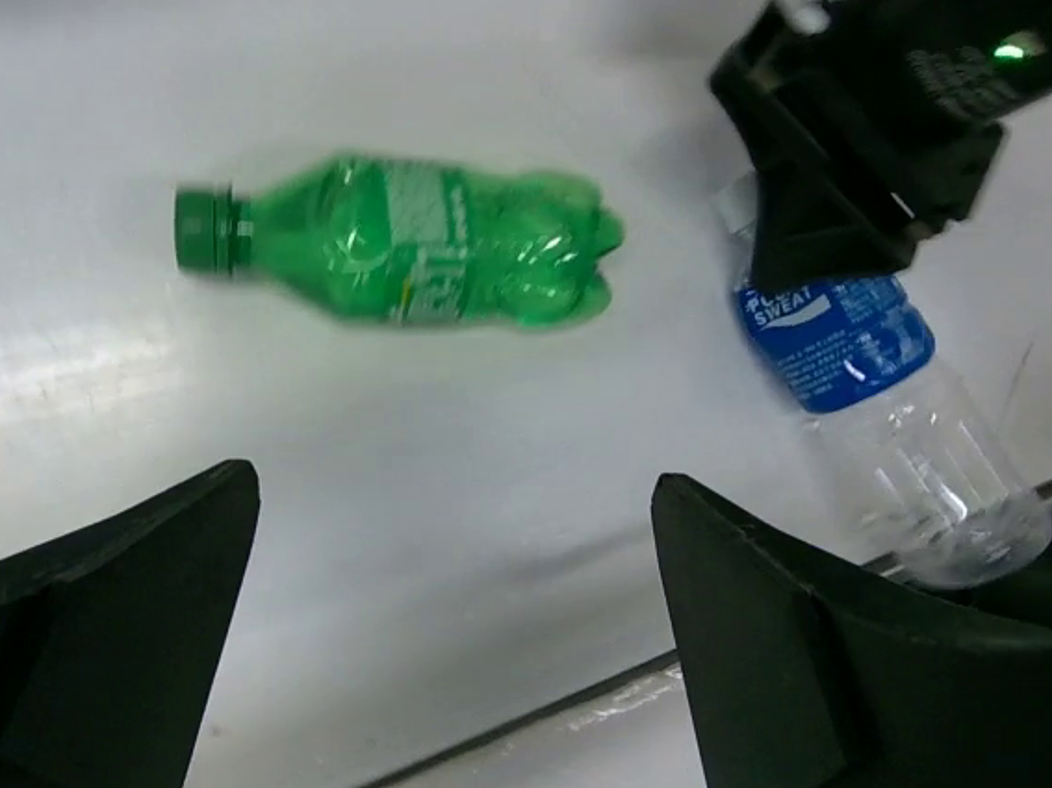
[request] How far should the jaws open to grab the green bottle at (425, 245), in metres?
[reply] 0.061 metres
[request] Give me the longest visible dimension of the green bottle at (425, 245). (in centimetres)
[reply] 15.6 centimetres
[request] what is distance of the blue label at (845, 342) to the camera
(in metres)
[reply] 0.314 metres
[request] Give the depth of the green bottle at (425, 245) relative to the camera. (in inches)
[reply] 9.9 inches
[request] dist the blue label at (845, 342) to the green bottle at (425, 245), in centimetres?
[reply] 18.9 centimetres
